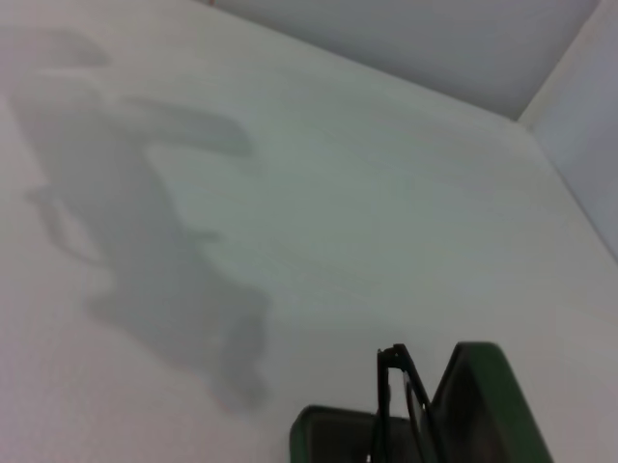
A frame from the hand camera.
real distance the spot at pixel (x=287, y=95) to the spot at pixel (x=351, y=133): 6.9 centimetres
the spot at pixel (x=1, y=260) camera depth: 28.7 centimetres
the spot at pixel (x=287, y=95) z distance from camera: 53.8 centimetres
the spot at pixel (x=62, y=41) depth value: 45.6 centimetres
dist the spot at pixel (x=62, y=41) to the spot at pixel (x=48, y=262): 23.6 centimetres
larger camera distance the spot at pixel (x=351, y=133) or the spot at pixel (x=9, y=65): The spot at pixel (x=351, y=133)
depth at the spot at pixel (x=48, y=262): 29.7 centimetres
